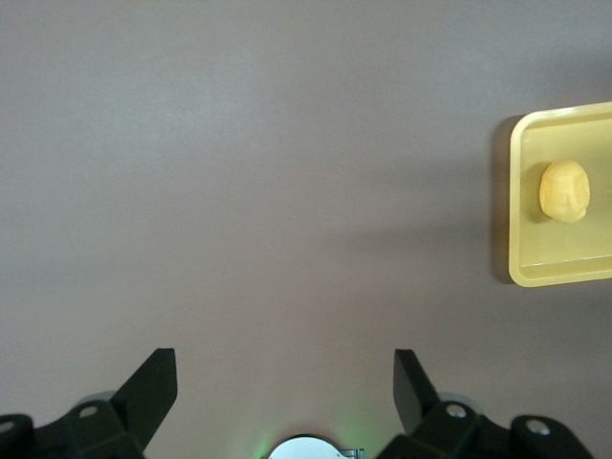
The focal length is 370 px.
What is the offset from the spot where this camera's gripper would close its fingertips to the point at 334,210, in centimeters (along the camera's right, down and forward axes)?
(4.9, -9.7, 40.7)

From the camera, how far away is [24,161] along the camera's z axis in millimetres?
563

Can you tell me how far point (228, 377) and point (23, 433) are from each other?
593mm

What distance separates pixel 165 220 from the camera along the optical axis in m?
0.581

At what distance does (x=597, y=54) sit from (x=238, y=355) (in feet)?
2.305

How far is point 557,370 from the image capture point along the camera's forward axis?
2.062 ft

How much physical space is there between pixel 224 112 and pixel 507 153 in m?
0.420

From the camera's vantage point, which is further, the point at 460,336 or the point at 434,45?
the point at 460,336

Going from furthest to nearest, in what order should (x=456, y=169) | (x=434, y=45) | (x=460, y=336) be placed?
(x=460, y=336)
(x=456, y=169)
(x=434, y=45)

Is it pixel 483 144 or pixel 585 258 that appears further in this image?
pixel 585 258

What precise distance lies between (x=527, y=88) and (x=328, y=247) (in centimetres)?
36.6

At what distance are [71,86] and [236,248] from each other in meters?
0.336

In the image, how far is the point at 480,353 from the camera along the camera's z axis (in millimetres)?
625

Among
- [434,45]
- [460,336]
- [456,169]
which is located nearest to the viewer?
[434,45]

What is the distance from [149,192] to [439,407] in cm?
55.4

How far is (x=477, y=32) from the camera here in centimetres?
50.4

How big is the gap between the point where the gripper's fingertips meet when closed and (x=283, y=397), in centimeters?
54.4

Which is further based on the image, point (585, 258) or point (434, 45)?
point (585, 258)

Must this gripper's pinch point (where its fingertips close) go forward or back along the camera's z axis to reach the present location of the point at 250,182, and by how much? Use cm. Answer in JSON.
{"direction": "forward", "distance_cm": 39.8}

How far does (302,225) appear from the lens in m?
0.578

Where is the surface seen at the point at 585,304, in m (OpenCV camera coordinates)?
(0.451, 0.116, 0.598)

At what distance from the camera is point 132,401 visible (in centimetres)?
11.5

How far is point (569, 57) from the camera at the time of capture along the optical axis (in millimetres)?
509

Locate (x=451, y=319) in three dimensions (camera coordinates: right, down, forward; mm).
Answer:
(236, 143, 611)

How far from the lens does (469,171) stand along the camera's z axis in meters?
0.552

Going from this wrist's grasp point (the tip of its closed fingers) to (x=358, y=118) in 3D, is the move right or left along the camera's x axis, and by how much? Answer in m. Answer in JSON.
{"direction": "right", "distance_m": 0.082}

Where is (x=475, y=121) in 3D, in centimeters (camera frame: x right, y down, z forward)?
(24.2, -16.2, 53.4)
